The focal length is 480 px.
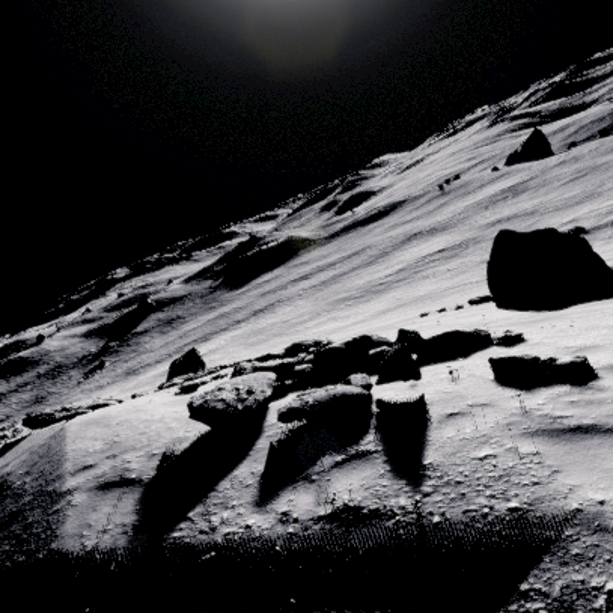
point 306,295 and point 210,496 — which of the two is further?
point 306,295

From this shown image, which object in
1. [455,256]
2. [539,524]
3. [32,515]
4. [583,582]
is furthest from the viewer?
[455,256]

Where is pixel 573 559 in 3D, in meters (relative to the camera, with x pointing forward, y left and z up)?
(3.31, -1.89, -1.80)

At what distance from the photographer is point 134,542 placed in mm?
5139

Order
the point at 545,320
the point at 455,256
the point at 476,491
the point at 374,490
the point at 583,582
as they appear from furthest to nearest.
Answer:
the point at 455,256 → the point at 545,320 → the point at 374,490 → the point at 476,491 → the point at 583,582

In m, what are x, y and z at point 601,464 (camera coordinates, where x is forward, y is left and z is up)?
(4.09, -2.57, -1.38)

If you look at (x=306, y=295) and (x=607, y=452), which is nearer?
(x=607, y=452)

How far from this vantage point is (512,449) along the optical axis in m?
4.67

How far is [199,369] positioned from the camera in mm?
32137

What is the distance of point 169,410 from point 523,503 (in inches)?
291

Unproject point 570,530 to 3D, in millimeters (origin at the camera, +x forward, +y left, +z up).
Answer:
(3511, -1979, -1689)

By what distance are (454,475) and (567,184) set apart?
71640 mm

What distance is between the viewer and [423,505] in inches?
166

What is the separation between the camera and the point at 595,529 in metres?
3.43

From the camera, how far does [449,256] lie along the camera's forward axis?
5347 cm

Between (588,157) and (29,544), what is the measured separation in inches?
3547

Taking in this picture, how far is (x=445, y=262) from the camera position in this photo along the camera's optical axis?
168 feet

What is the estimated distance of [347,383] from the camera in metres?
7.14

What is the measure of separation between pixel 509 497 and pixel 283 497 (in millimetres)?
2277

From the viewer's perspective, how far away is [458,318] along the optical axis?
14.4 metres

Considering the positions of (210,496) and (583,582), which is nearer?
(583,582)

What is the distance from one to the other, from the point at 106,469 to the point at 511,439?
5.95 metres

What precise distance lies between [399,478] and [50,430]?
44.1 feet
